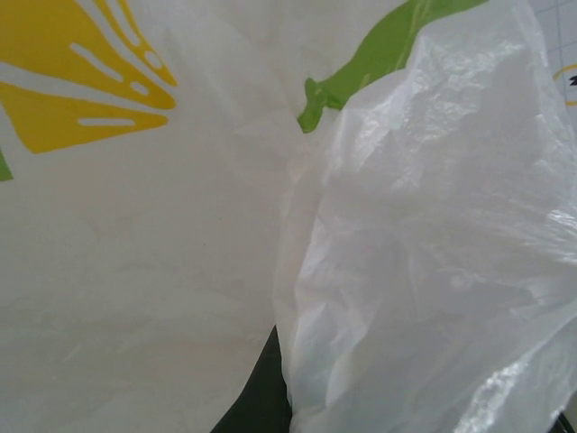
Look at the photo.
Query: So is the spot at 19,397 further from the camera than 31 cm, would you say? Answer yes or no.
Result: no
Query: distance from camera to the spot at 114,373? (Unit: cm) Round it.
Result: 22 cm
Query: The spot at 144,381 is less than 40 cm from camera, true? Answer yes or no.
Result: yes
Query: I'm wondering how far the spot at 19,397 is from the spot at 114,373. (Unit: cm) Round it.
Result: 5 cm
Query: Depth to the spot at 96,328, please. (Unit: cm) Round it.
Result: 21 cm
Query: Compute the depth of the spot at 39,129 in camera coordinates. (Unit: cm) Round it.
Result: 20 cm
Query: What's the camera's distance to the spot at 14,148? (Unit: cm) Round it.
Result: 19 cm
